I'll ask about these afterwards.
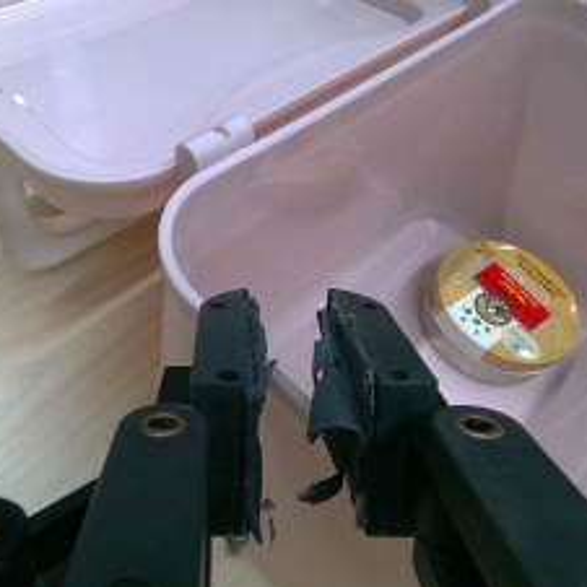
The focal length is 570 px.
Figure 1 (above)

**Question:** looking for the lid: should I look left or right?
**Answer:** left

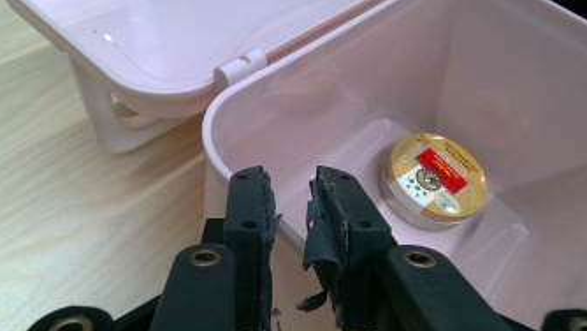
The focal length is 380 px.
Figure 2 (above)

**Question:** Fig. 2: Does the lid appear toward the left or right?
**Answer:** left

